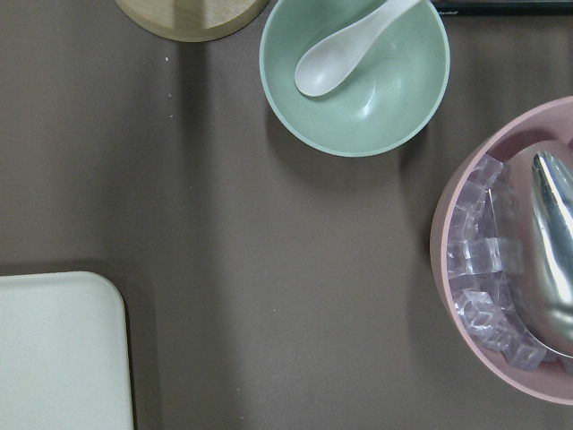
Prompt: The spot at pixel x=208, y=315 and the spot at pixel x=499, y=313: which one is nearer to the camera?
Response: The spot at pixel x=499, y=313.

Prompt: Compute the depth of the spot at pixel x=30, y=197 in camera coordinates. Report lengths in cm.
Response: About 34.2 cm.

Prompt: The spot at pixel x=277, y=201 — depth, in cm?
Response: About 34.8 cm.

